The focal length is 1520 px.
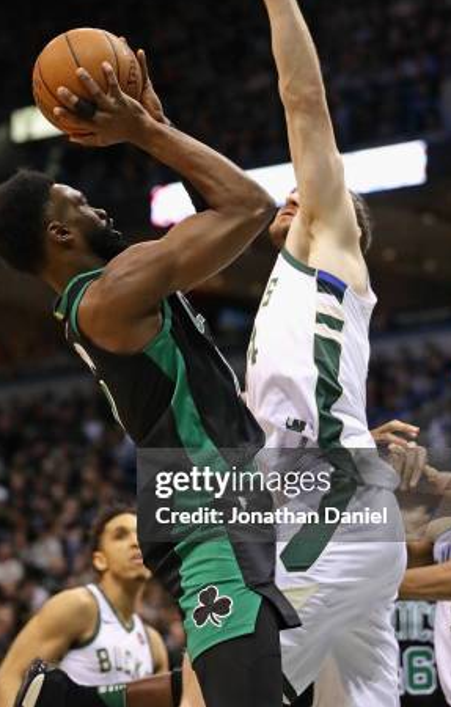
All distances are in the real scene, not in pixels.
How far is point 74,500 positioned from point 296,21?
1451 cm

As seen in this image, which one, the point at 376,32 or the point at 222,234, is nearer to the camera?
the point at 222,234

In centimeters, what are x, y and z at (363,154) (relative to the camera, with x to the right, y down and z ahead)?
(197, -284, 2159)

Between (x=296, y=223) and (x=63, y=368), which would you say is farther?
(x=63, y=368)

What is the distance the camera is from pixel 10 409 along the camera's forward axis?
967 inches

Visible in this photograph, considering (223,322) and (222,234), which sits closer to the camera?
(222,234)

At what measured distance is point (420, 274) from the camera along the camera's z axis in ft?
90.1

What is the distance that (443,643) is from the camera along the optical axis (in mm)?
6094

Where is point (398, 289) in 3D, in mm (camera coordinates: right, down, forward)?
(3178, -1170, 27866)

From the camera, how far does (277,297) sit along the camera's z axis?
4.92 meters

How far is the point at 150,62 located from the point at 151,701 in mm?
23835

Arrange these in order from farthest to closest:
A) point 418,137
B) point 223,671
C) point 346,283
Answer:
point 418,137
point 346,283
point 223,671

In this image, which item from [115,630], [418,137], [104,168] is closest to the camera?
[115,630]

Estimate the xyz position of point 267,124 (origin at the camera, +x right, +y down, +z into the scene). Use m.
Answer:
(0.67, -3.63, 24.00)

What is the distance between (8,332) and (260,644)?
27391mm

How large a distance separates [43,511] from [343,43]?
10.1 meters

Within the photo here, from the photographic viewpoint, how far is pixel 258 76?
25.5 m

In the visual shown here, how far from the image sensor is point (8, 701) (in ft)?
21.2

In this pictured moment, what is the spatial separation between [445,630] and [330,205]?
2061 millimetres

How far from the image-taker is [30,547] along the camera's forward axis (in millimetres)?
18435

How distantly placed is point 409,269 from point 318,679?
22632mm

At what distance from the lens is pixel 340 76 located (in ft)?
78.9

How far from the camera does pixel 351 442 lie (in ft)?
15.5
